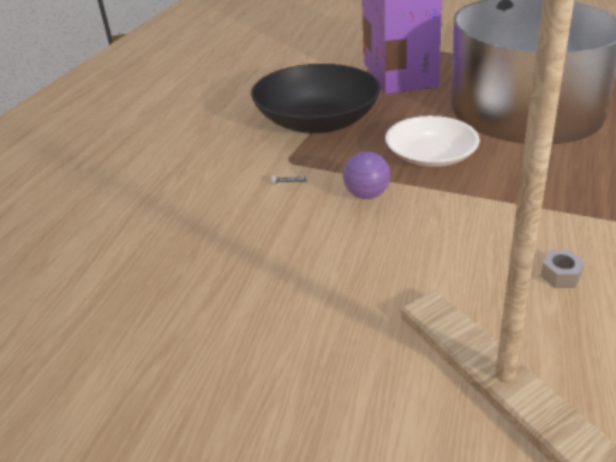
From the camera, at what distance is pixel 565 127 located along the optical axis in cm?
56.1

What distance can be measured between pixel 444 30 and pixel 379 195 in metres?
0.429

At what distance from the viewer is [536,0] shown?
0.643 metres

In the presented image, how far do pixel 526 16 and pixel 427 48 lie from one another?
0.397 ft

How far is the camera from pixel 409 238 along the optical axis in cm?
47.9

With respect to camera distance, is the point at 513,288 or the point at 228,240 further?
the point at 228,240

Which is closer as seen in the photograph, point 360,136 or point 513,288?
point 513,288

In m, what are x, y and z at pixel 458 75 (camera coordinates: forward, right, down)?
(0.600, 0.150, -0.156)

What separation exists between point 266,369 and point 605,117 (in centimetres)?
43.1

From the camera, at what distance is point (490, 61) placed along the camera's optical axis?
0.547 meters

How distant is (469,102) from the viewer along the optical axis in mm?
594

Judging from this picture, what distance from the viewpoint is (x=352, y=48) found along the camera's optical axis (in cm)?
80.0

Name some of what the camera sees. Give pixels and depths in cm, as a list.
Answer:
- box (401, 9): 62.7 cm
- bowl (433, 140): 58.7 cm
- nut (558, 264): 43.3 cm

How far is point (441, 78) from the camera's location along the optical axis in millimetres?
709

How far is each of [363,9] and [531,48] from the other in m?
0.201

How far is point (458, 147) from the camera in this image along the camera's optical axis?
57.2 cm

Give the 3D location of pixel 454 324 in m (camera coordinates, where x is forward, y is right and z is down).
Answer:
(0.388, 0.092, 0.058)
